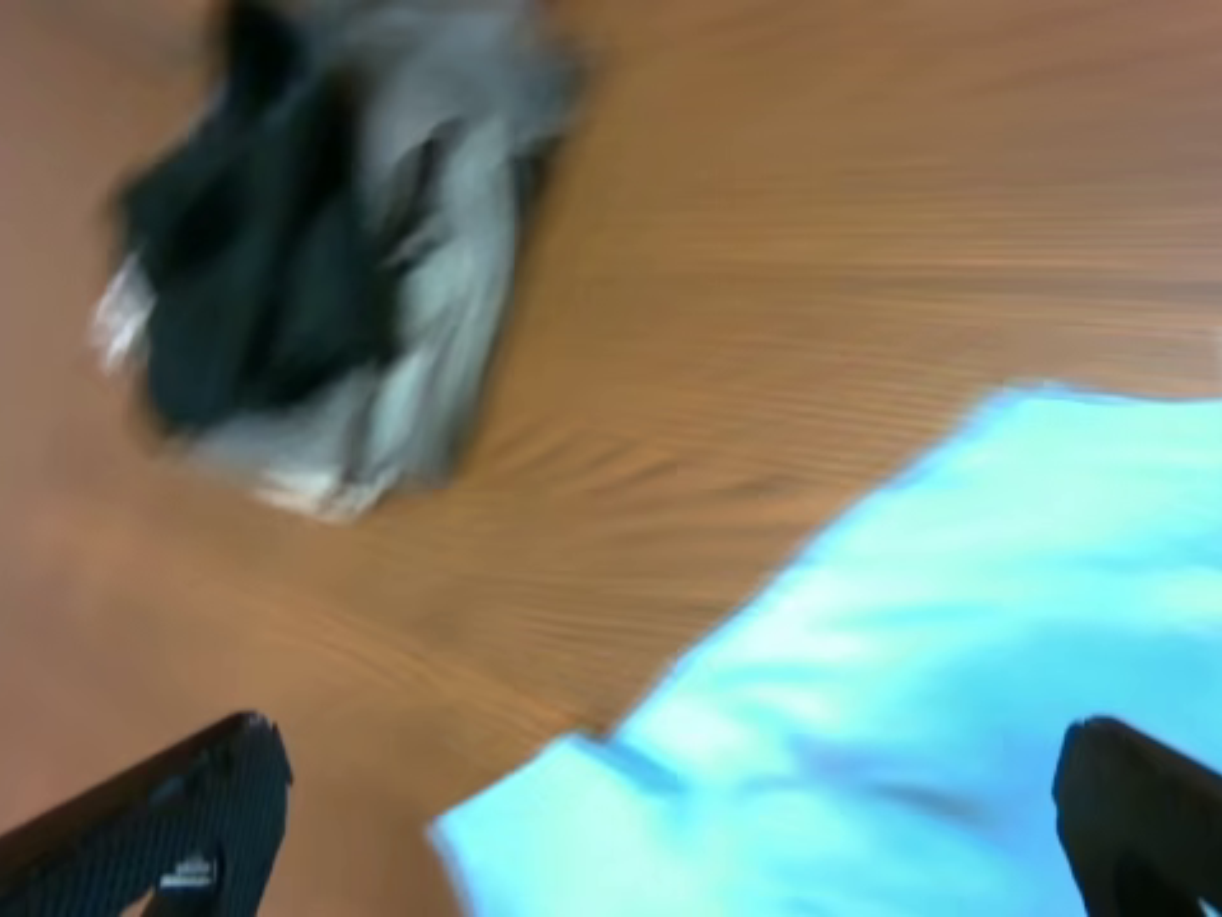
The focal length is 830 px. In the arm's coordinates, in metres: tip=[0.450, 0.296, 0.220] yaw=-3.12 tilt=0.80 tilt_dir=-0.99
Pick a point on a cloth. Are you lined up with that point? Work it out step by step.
Cloth: at (1098, 569)
Going straight down, the gripper lands at: (981, 683)
Error right in the picture ≈ 0.040 m
Error up in the picture ≈ 0.038 m
Picture right, in the arm's axes = (cos(yaw), sin(yaw)) = (cos(-3.12), sin(-3.12)) = (-1.000, -0.022)
Picture up, in the arm's axes = (-sin(yaw), cos(yaw)) = (0.022, -1.000)
Move = error right × picture right + error up × picture up = 0.040 × (-1.000, -0.022) + 0.038 × (0.022, -1.000) = (-0.039, -0.039) m
New position = tip + move = (0.450, 0.296) + (-0.039, -0.039) = (0.411, 0.257) m
Length of the move = √((-0.039)² + (-0.039)²) = 0.055 m
Lined up (within 0.02 m)? 0.055 ≥ 0.02, so no
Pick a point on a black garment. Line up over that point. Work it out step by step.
Black garment: at (245, 233)
Going straight down, the gripper lands at: (981, 683)
Error right in the picture ≈ -0.317 m
Error up in the picture ≈ 0.212 m
Picture right, in the arm's axes = (cos(yaw), sin(yaw)) = (cos(-3.12), sin(-3.12)) = (-1.000, -0.022)
Picture up, in the arm's axes = (-sin(yaw), cos(yaw)) = (0.022, -1.000)
Move = error right × picture right + error up × picture up = -0.317 × (-1.000, -0.022) + 0.212 × (0.022, -1.000) = (0.322, -0.205) m
New position = tip + move = (0.450, 0.296) + (0.322, -0.205) = (0.772, 0.091) m
Length of the move = √(0.322² + (-0.205)²) = 0.382 m
Lined up already (within 0.02 m)? 0.382 ≥ 0.02, so no
